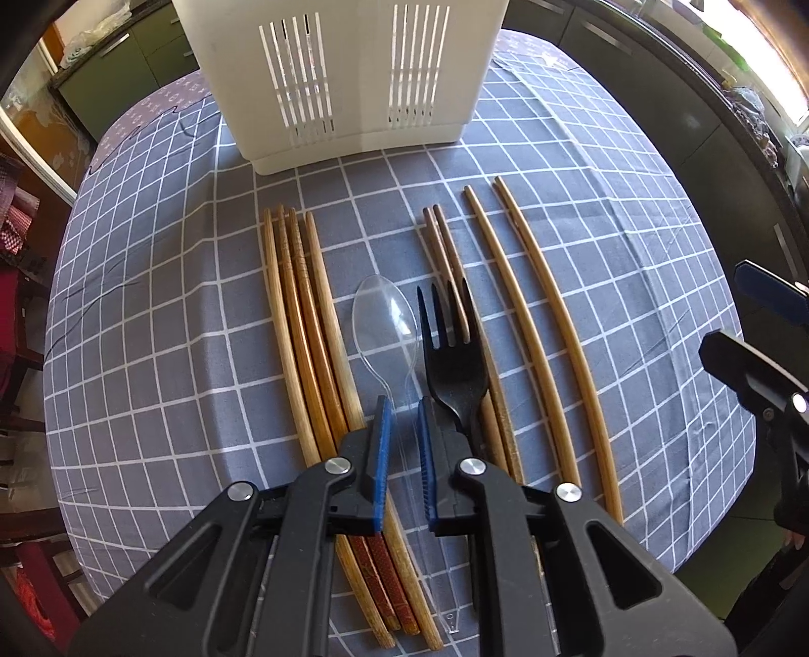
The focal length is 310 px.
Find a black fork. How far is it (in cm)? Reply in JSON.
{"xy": [456, 368], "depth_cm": 13.0}
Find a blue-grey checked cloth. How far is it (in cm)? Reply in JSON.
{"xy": [167, 402], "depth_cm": 12.3}
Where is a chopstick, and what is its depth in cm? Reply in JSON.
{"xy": [582, 373], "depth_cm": 13.4}
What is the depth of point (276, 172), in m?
0.156
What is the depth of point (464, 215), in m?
0.155
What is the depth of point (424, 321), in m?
0.137
